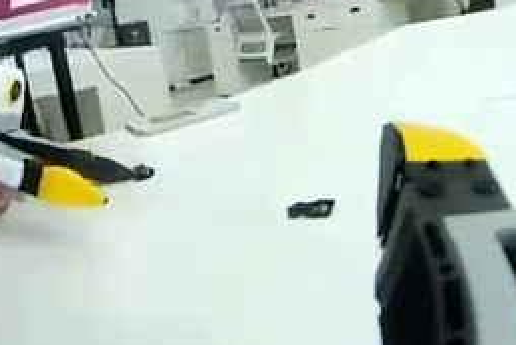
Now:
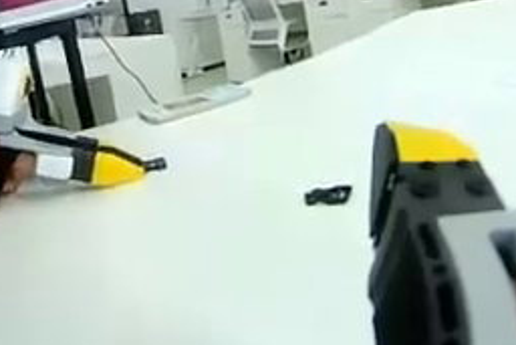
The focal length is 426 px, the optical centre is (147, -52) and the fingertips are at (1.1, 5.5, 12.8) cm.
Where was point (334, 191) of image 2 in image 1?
[316, 204]
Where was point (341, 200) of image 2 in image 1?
[324, 213]
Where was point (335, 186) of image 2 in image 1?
[318, 199]
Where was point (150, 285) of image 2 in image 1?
[140, 295]
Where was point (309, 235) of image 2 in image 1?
[295, 247]
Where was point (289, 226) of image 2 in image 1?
[276, 239]
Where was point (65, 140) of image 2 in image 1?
[55, 150]
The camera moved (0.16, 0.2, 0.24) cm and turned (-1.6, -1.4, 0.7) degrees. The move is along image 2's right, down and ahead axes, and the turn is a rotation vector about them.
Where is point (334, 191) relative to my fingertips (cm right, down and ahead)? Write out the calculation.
Same point in image 1: (316, 204)
Lens distortion: too large to triangulate
Depth by eye ≈ 23.0 cm
Right of the camera ≈ 12.5 cm
Down from the camera ≈ 16.2 cm
Offset = (right, down, depth) - fingertips = (12.5, 16.2, 23.0) - (1.1, 5.5, 12.8) = (11.4, 10.7, 10.2) cm
Is that point where the fingertips would close? no
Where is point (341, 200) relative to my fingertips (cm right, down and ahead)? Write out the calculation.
Same point in image 1: (324, 213)
Lens distortion: too large to triangulate
Depth by eye ≈ 21.8 cm
Right of the camera ≈ 12.5 cm
Down from the camera ≈ 16.3 cm
Offset = (right, down, depth) - fingertips = (12.5, 16.3, 21.8) - (1.1, 5.5, 12.8) = (11.4, 10.8, 9.0) cm
Is that point where the fingertips would close? no
